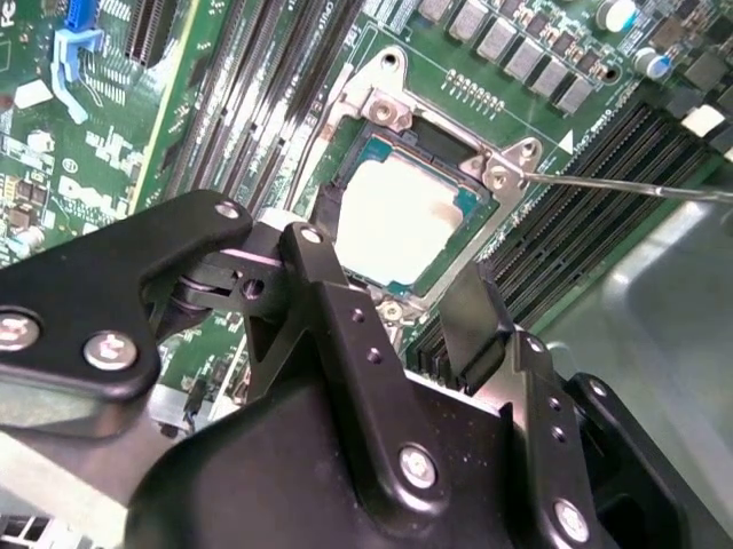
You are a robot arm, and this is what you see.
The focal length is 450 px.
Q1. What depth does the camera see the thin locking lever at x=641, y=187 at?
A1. 11.4 cm

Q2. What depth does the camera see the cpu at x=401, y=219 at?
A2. 16.3 cm

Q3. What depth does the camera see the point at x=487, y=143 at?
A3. 15.3 cm

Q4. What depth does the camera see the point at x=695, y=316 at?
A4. 15.1 cm

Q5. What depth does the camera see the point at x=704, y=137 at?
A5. 13.2 cm

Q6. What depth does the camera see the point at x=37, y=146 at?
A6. 15.8 cm

